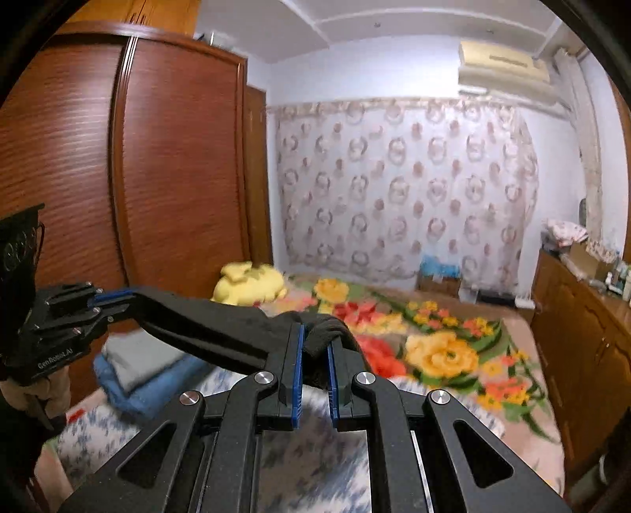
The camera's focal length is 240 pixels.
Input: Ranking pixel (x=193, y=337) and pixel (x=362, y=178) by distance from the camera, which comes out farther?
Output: pixel (x=362, y=178)
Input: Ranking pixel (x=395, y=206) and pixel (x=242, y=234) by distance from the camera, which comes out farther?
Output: pixel (x=395, y=206)
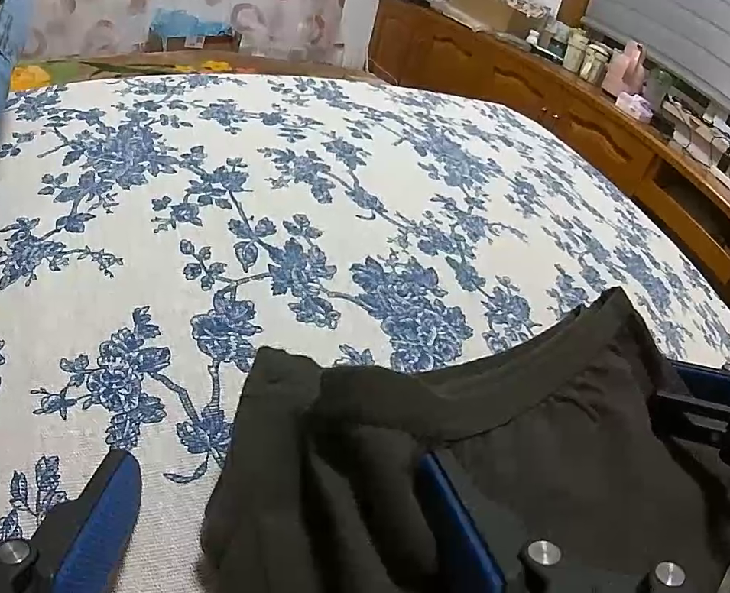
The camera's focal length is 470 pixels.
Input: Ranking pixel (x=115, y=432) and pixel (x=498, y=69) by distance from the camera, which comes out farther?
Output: pixel (x=498, y=69)
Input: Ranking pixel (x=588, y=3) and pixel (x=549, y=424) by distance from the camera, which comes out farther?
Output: pixel (x=588, y=3)
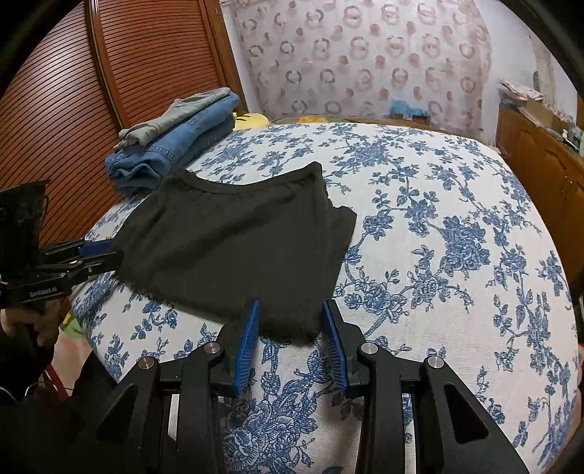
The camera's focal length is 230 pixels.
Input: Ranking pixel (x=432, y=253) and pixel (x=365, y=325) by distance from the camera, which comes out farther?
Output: pixel (x=432, y=253)
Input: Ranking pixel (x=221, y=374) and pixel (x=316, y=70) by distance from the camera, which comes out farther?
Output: pixel (x=316, y=70)
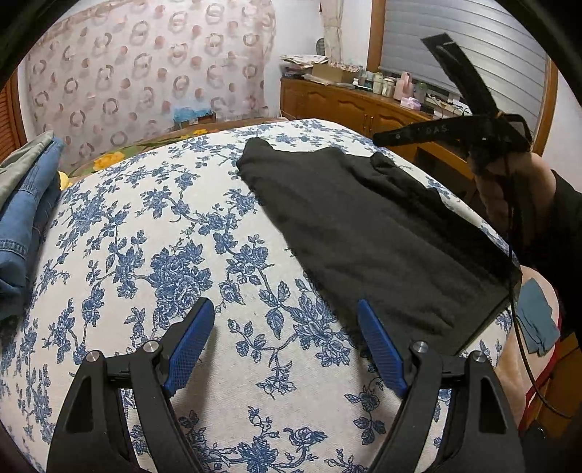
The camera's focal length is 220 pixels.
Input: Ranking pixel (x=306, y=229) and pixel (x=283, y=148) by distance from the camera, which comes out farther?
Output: pixel (x=283, y=148)
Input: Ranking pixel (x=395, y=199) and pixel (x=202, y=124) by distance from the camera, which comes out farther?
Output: pixel (x=202, y=124)
